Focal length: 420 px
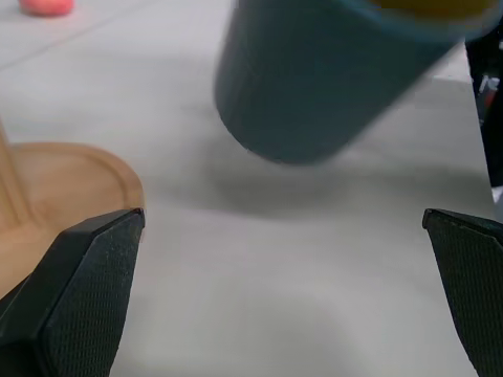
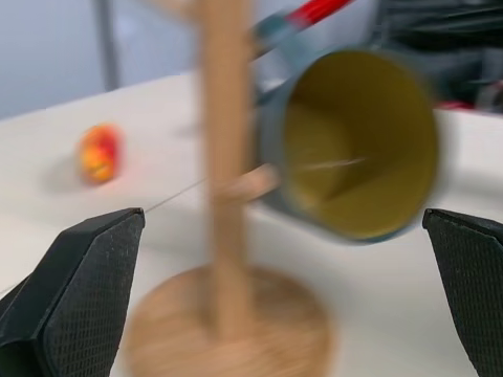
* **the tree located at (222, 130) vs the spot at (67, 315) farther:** the tree located at (222, 130)
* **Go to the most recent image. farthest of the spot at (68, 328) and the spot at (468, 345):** the spot at (468, 345)
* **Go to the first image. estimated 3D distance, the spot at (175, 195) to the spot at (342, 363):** 4.8 in
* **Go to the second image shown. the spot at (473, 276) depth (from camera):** 3.2 in
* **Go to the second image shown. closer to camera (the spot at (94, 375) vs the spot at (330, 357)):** the spot at (94, 375)
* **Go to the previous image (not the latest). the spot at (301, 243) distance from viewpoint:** 7.9 in
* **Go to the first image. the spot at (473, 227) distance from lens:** 3.2 in
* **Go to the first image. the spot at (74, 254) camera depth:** 2.7 in
